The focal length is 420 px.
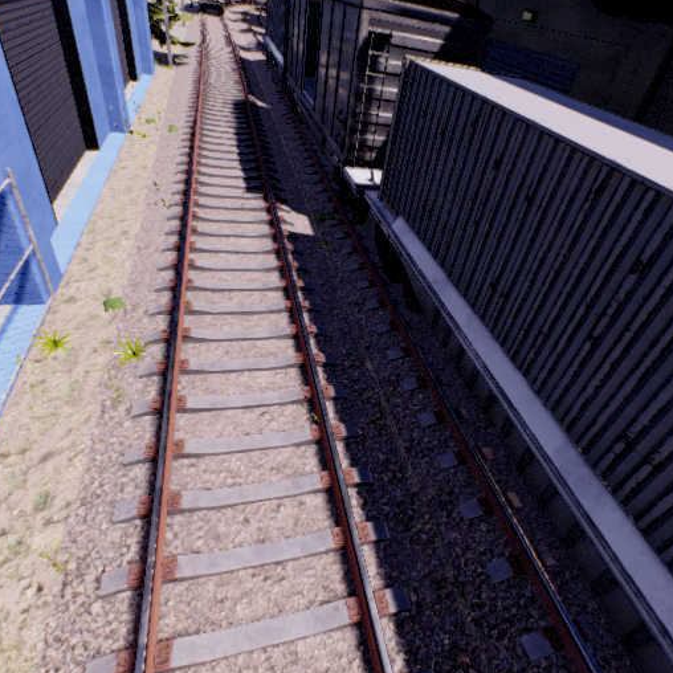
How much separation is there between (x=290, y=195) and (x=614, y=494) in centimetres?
1153

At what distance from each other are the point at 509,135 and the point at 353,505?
16.2 feet

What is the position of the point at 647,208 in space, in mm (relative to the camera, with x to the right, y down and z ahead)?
(2577, -1056, 3345)

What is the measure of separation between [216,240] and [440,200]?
5.58m

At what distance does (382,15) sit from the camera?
29.4 feet

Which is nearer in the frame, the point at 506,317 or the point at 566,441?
the point at 566,441

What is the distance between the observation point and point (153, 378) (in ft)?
21.6

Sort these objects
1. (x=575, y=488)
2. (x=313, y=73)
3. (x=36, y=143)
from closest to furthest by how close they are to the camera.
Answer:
1. (x=575, y=488)
2. (x=36, y=143)
3. (x=313, y=73)

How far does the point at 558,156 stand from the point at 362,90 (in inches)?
269

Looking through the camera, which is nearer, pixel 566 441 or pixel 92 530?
pixel 566 441

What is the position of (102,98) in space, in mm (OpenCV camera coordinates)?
(-7356, -7538, 14308)

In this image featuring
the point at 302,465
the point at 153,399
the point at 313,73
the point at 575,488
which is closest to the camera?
the point at 575,488

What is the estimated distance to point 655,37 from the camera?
25.1 feet

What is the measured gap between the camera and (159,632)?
4.08m

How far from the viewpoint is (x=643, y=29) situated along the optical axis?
789 cm

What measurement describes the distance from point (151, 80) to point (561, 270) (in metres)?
24.0

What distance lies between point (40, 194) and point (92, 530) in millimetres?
7211

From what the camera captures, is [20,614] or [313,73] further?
[313,73]

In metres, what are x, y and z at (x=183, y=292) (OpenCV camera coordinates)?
(-2.79, -0.81, 8.12)

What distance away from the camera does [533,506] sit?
5.49 meters

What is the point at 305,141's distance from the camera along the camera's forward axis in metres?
17.0

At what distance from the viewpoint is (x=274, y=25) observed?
82.0 feet

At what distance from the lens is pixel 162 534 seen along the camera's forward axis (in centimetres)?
467
